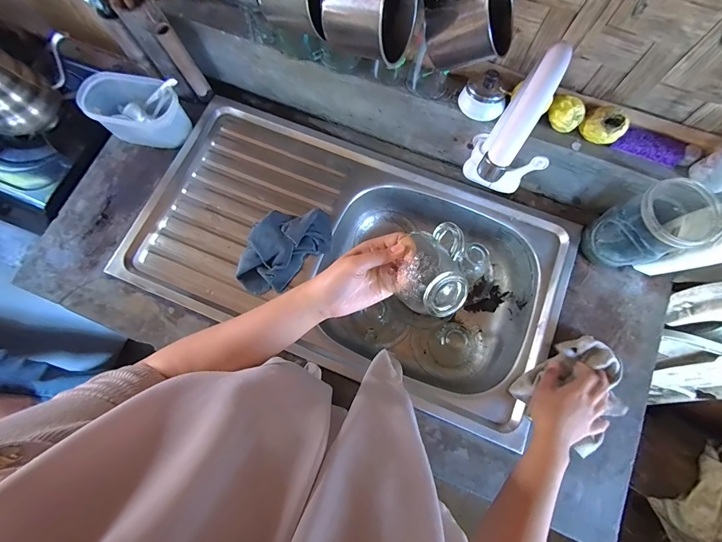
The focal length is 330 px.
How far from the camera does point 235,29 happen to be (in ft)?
1.83

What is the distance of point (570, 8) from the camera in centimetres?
42.3

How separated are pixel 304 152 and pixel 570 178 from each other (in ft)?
1.59

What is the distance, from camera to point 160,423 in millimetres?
212

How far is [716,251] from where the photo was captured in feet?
1.48

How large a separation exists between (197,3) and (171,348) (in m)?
0.59

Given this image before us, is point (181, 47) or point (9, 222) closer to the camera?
point (181, 47)

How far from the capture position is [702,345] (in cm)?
62.2

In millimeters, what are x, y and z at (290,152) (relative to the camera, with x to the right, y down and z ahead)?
(-143, -239, 663)

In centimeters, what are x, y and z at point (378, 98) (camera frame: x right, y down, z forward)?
(3.0, -29.7, 56.4)

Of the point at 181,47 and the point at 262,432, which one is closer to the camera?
the point at 262,432

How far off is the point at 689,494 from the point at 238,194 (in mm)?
1633

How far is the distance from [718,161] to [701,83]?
0.364 feet

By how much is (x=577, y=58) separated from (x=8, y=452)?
0.70 metres

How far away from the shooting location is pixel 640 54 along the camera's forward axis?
43.4 cm

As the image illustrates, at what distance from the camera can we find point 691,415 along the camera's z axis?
1.10 meters

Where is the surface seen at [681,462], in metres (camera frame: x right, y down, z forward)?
(1.076, 0.643, 1.099)

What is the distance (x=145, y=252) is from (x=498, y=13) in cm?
62.6

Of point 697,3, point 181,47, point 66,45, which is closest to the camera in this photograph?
point 697,3

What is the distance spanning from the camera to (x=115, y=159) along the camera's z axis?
649mm

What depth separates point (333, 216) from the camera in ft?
2.02

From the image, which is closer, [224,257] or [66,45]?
[224,257]

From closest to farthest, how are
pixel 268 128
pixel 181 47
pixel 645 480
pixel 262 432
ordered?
pixel 262 432 → pixel 181 47 → pixel 268 128 → pixel 645 480
